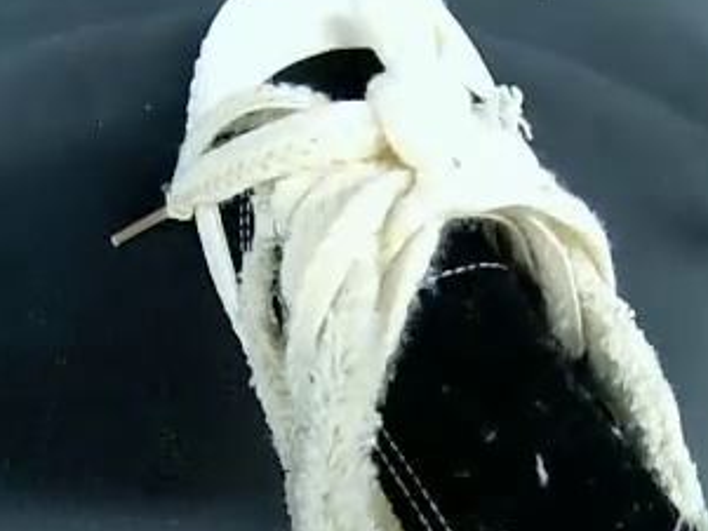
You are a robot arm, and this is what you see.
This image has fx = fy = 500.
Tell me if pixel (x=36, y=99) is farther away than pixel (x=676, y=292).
Nope.
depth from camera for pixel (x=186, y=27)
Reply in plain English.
The depth is 16.0cm.
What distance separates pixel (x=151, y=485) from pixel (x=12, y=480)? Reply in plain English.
Looks like 5.3cm.
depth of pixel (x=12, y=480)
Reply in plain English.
Somewhere near 13.1cm.
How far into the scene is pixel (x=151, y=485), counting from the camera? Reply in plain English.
Maybe 14.3cm.
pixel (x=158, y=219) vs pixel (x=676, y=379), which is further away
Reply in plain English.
That would be pixel (x=676, y=379).
